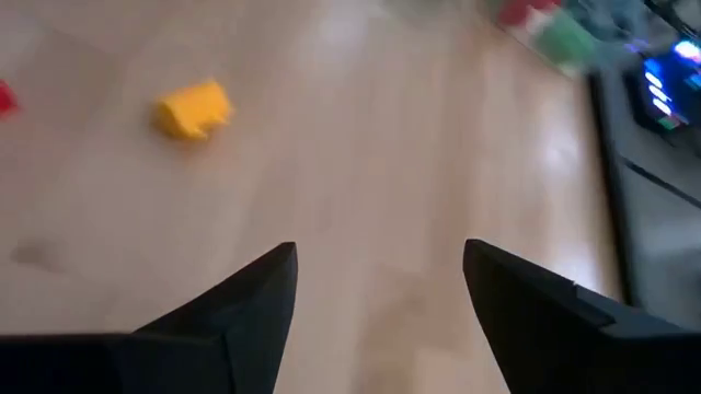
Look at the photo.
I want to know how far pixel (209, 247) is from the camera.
20.8 cm
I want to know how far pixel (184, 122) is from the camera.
19.5 cm
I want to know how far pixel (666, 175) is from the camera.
247.9 cm
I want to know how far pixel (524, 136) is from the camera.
38.8 cm
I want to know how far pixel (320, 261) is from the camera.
23.5 cm
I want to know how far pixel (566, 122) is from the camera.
44.1 cm
